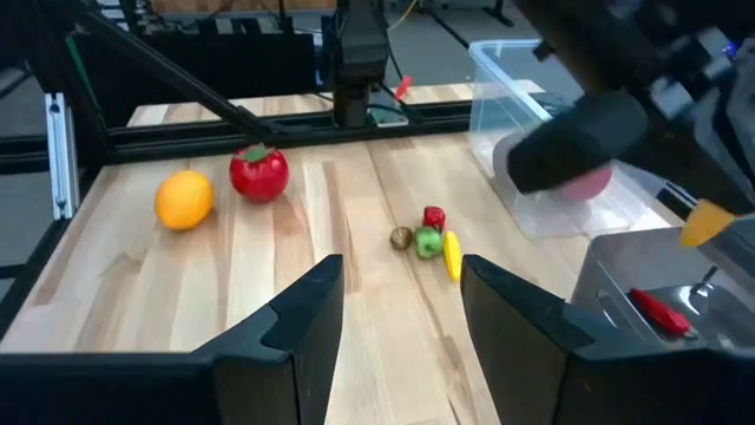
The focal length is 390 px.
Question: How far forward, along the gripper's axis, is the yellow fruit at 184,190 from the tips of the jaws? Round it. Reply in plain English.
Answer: Approx. 12 inches.

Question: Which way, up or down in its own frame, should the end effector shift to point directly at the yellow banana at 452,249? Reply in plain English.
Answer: Move the gripper down.

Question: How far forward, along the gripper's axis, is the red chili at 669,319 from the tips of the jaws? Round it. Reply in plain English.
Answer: Approx. 7 inches.

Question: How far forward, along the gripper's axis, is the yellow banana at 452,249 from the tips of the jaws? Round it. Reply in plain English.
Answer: Approx. 10 inches.

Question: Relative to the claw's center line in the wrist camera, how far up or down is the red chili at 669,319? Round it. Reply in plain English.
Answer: A correction of 6 inches down.

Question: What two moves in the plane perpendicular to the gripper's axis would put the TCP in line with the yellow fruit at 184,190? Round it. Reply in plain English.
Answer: You'd move 9 inches to the left and 3 inches down.

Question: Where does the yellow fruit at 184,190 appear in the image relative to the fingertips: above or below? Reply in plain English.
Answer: In the image, the yellow fruit at 184,190 is above the fingertips.

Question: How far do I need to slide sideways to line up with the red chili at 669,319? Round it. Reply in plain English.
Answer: 10 inches to the right, approximately.

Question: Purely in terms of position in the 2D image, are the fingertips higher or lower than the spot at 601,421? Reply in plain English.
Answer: The fingertips are higher in the 2D image.

